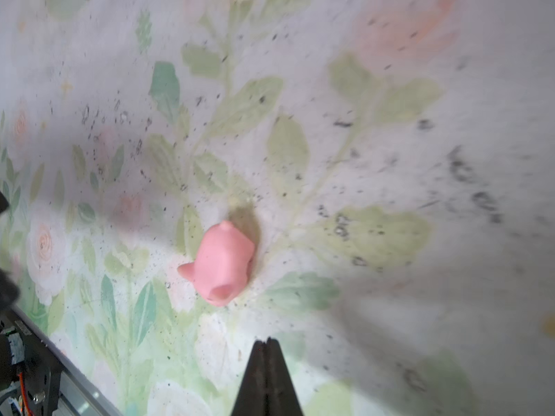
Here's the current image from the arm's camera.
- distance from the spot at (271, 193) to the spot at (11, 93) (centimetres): 47
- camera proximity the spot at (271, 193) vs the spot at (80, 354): spot at (271, 193)
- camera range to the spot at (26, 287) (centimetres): 29
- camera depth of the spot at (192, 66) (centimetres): 17
